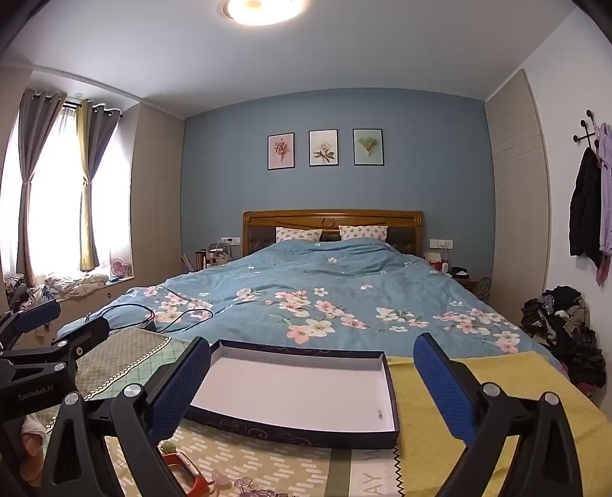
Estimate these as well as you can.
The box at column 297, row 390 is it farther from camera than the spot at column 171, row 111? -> no
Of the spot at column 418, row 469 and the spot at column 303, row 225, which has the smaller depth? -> the spot at column 418, row 469
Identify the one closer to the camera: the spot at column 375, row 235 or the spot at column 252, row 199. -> the spot at column 375, row 235
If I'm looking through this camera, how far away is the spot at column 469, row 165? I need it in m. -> 2.07 m
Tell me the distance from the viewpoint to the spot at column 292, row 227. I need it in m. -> 2.44 m
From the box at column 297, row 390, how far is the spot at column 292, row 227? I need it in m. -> 2.16 m
